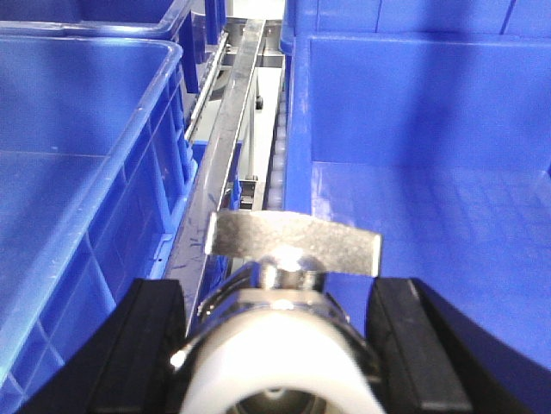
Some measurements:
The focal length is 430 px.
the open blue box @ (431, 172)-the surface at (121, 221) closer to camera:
The surface at (121, 221).
